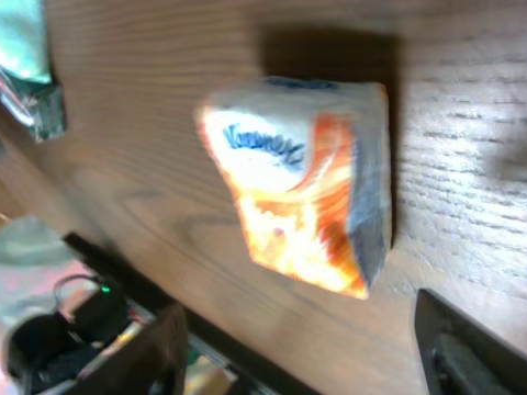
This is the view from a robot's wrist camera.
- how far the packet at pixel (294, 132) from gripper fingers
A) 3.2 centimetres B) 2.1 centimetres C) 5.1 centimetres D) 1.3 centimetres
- C
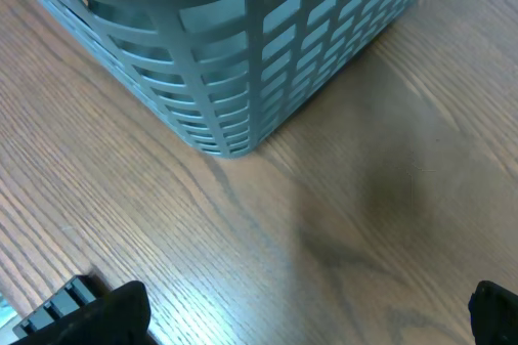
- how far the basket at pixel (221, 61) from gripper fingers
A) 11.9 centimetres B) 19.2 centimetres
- A
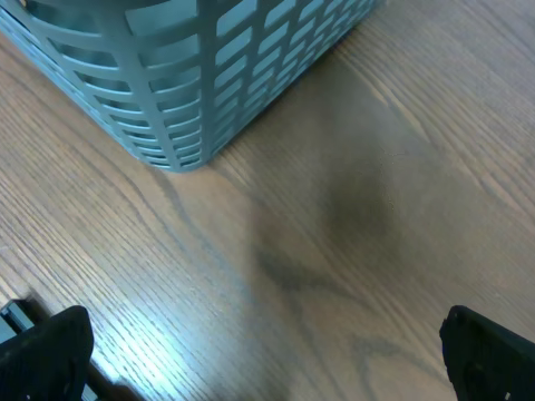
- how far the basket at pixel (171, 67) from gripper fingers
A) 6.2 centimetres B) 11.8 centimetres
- B
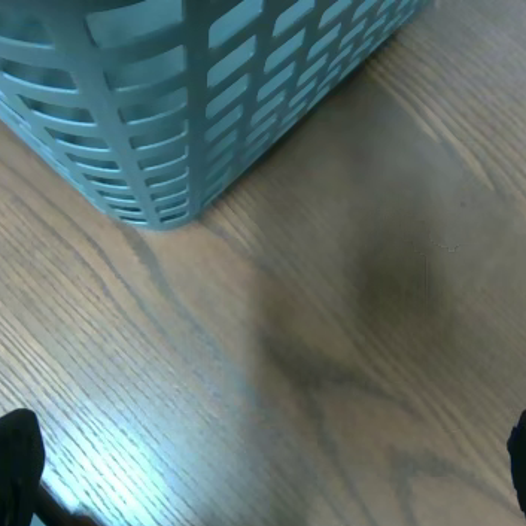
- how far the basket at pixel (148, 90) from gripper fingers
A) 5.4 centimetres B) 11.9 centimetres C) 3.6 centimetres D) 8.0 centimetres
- B
